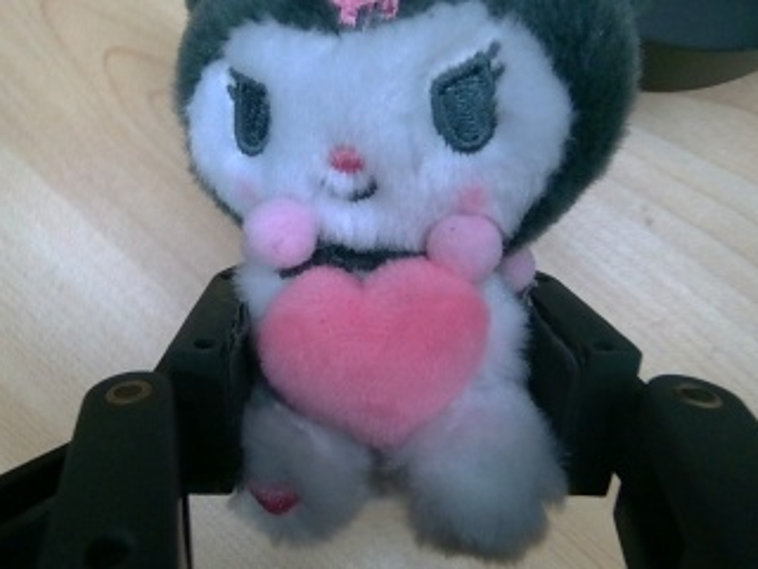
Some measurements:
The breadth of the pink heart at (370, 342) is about 0.031 m.
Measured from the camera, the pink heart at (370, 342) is 0.074 m away.
